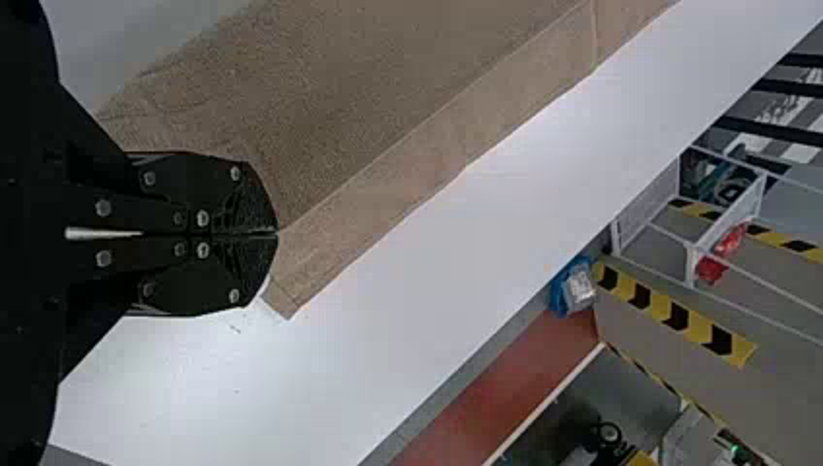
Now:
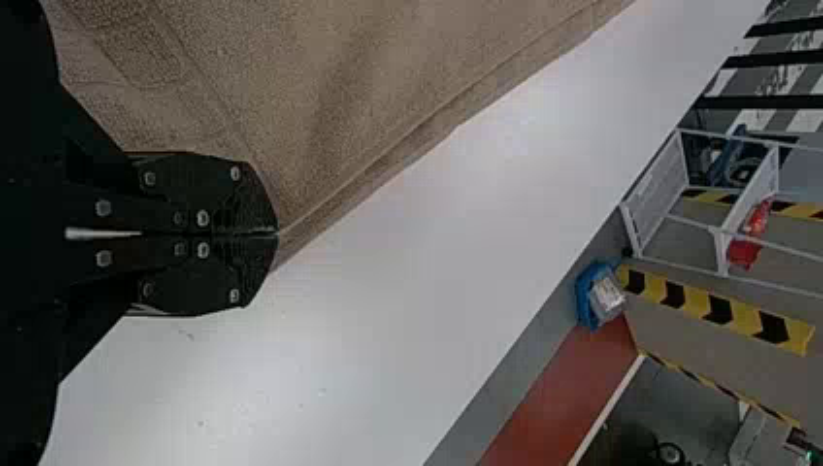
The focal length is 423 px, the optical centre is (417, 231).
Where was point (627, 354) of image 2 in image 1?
[589, 341]
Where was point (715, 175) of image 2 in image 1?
[704, 190]
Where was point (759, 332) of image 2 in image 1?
[708, 343]
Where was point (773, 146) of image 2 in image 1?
[762, 174]
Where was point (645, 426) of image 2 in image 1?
[592, 406]
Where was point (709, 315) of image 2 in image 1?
[668, 320]
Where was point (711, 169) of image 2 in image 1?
[702, 183]
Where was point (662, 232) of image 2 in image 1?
[643, 237]
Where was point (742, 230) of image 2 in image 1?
[715, 248]
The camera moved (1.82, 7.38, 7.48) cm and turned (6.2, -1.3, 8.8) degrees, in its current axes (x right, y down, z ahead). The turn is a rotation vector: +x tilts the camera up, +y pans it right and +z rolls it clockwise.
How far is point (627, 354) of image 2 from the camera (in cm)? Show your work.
Match in image 1: (589, 341)
Lens distortion: small
Corrected for the turn = (589, 341) rotated by (-6.2, 1.3, -8.8) degrees = (625, 363)
Shift in y = 363 − 354 = 9 px, too small to triangulate
Depth ≈ 261.7 cm
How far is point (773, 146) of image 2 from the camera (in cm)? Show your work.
Match in image 1: (762, 174)
Lens distortion: small
Corrected for the turn = (762, 174) rotated by (-6.2, 1.3, -8.8) degrees = (763, 166)
Shift in y = 166 − 146 = 20 px
Pixels from centre = 166 − 231 = -65 px
Depth = (focal length × move down − pixels from centre × move ahead) ÷ shift = (423 × 7.38 − (-65) × 7.48) ÷ 20 = (3121.74 − (-486.2)) ÷ 20 = 3607.94 ÷ 20 = 180.4 cm
